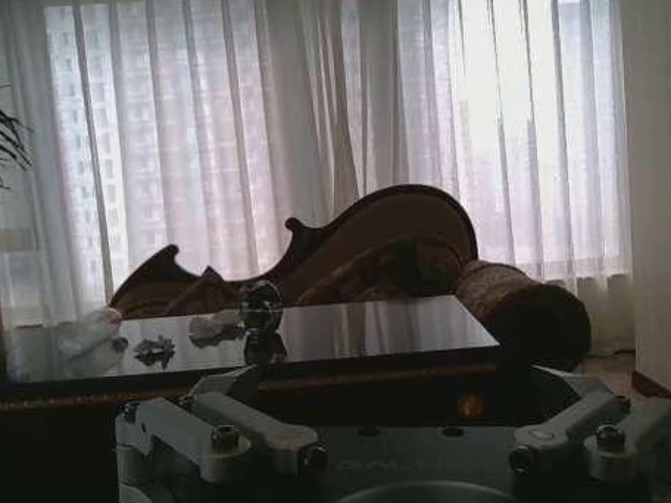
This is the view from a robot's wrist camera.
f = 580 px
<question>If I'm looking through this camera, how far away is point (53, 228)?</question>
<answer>10.5 ft.</answer>
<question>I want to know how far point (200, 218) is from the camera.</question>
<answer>10.4 ft.</answer>
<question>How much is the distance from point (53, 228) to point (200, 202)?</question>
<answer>2.7 ft.</answer>
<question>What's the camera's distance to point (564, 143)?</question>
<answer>10.1 ft.</answer>
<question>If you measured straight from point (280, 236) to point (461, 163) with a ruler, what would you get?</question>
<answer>3.5 ft.</answer>
